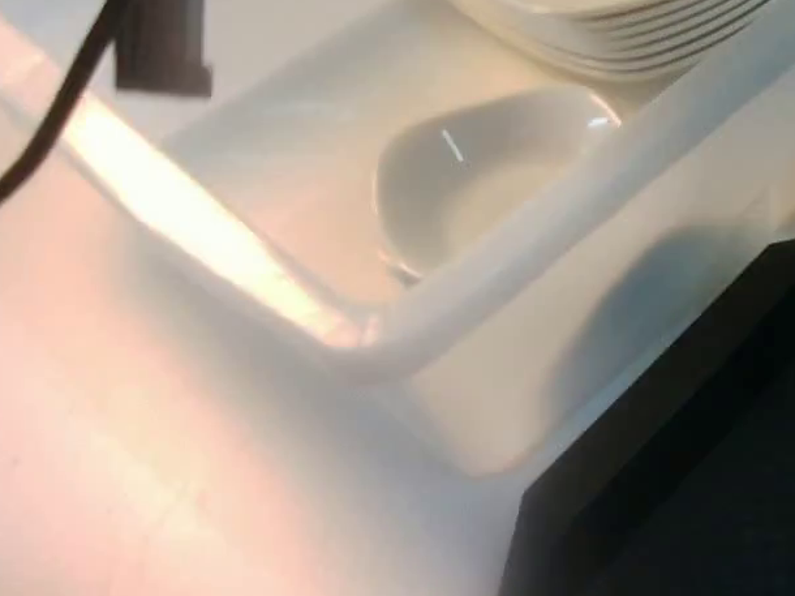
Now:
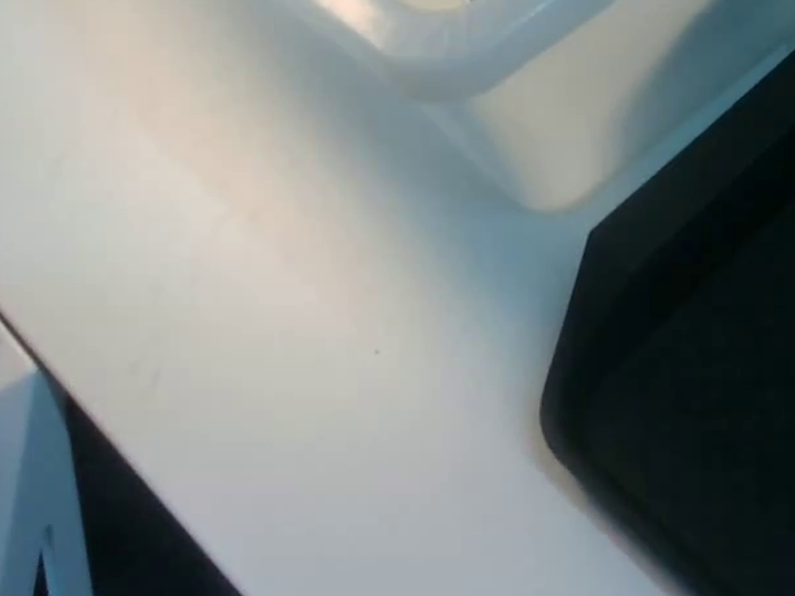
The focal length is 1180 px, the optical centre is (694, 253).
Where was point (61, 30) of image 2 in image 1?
[18, 338]
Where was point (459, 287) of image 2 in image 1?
[400, 556]
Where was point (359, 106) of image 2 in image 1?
[302, 389]
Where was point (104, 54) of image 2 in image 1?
[59, 357]
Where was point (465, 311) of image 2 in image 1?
[406, 579]
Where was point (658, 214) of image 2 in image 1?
[586, 471]
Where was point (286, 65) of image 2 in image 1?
[233, 356]
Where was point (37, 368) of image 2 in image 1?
out of view
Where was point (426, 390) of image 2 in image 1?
out of view
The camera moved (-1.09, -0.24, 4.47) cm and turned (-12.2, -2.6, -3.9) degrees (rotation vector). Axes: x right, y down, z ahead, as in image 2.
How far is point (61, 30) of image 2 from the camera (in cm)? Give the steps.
Same point in image 1: (18, 338)
Lens distortion: small
Without the rotation = (18, 338) rotated by (12.2, 2.6, 3.9) degrees = (85, 43)
Parallax in x = 85 - 61 = 24 px
Pixels from centre = 85 - 694 = -609 px
Depth = (focal length · move right - pixels from centre · move ahead) / parallax = (1180 · (-1.09) - (-609) · 4.47) / 24 = (-1286.2 - (-2722.23)) / 24 = 1436.03 / 24 = 59.8 cm
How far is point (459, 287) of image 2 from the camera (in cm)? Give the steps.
Same point in image 1: (400, 556)
Lens distortion: small
Without the rotation = (400, 556) rotated by (12.2, 2.6, 3.9) degrees = (453, 279)
Parallax in y = 279 - 287 = -8 px, too small to triangulate
Depth ≈ 48.4 cm
